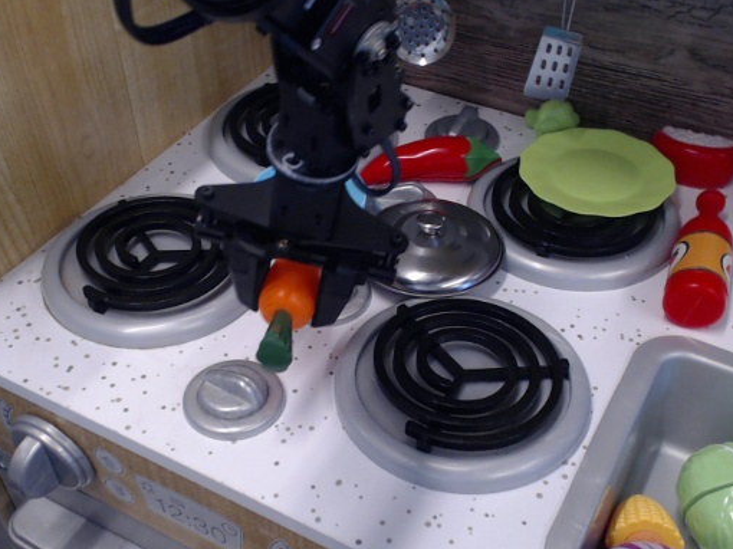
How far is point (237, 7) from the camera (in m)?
0.25
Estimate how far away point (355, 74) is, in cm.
31.4
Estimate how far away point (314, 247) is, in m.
0.42
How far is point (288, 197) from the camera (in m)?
0.39
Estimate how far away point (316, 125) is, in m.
0.35
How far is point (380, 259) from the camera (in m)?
0.43
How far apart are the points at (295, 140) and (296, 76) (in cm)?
2.7
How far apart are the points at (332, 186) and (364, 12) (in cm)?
8.8
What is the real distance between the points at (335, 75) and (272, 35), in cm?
3.8
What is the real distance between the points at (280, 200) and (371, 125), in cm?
6.0
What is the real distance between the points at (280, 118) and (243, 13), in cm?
11.4
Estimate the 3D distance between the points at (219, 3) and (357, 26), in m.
0.07
